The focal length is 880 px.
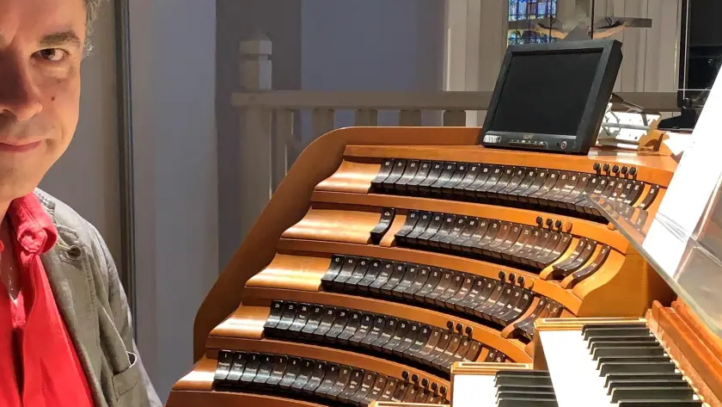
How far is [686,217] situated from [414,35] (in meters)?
5.89

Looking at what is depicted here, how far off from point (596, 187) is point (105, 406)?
138cm

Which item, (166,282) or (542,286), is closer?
(542,286)

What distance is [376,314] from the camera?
2574 mm

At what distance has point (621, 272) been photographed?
6.20ft

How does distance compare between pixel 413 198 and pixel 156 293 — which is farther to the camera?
pixel 156 293

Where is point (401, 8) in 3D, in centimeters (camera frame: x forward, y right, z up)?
(665, 31, 147)

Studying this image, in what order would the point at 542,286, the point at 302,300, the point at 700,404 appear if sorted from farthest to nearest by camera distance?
the point at 302,300 > the point at 542,286 > the point at 700,404

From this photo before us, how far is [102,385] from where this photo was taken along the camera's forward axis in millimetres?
1465

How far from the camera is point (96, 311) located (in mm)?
1492

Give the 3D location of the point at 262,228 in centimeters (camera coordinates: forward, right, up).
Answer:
(299, -33, -8)

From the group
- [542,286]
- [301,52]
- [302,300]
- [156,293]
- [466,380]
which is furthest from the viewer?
[301,52]

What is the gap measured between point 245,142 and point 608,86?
1852 millimetres

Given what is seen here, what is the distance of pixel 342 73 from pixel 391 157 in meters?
2.70

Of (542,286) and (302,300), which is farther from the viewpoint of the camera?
(302,300)

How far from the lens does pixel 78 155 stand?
10.3 feet

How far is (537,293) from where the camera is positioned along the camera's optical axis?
220cm

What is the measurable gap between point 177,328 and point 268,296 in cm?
118

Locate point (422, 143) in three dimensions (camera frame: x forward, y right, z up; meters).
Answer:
(2.91, 0.20, 0.20)

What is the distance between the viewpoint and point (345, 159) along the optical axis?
3008 millimetres

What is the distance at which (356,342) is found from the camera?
2.54 m

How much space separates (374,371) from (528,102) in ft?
3.08

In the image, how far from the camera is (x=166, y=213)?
3.62 m
